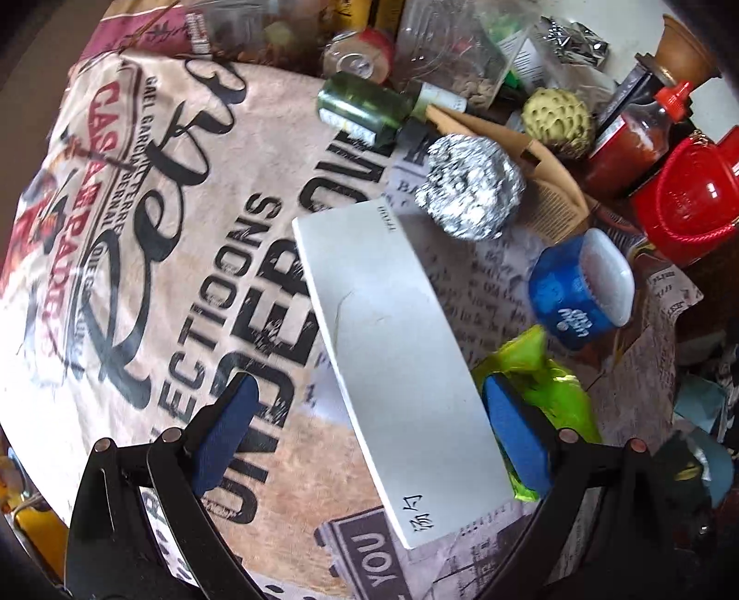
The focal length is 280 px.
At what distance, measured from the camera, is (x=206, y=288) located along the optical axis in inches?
5.15

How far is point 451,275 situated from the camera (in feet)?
0.490

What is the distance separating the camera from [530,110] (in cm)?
17.1

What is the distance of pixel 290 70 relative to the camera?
159mm

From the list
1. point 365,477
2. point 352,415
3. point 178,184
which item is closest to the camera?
point 352,415

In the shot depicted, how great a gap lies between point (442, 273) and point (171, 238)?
0.517ft

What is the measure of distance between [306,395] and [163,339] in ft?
0.271

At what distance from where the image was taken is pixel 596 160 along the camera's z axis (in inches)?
7.16

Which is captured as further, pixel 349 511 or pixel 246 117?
pixel 246 117

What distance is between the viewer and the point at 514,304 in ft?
0.490

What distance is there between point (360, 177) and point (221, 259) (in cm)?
9.3

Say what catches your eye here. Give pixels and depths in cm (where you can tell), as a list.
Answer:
- white slab [393, 365]: 10.1 cm
- lime wrapper [550, 393]
- foil ball [469, 185]: 11.7 cm

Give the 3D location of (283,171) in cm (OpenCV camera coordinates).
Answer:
(-5.2, -7.6, 15.4)

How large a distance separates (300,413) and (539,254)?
17.1 centimetres

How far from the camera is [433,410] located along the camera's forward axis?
0.308 feet

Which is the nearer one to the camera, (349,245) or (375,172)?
(349,245)

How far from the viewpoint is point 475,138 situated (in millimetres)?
118

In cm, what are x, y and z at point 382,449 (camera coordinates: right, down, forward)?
(0.4, 5.1, 8.6)
